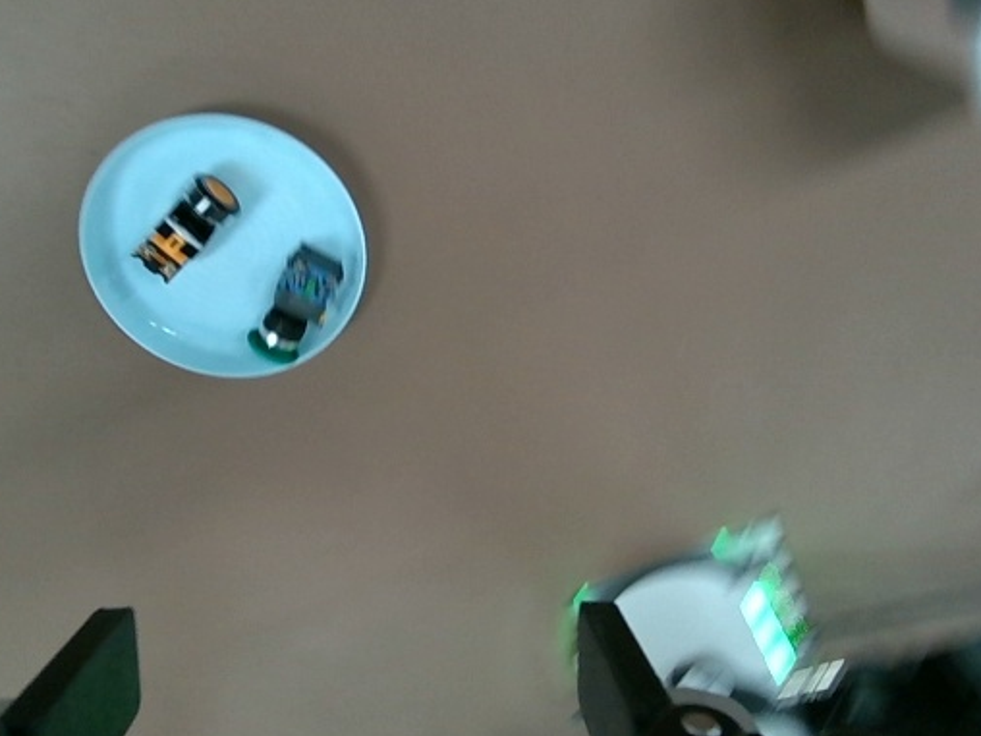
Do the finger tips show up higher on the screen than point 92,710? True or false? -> true
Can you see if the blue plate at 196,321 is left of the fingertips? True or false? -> true
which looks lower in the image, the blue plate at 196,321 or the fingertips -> the fingertips
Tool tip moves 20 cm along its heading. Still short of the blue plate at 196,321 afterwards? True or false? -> true
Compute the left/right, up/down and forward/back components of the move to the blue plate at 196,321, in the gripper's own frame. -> left 14.3 cm, up 3.9 cm, forward 37.5 cm
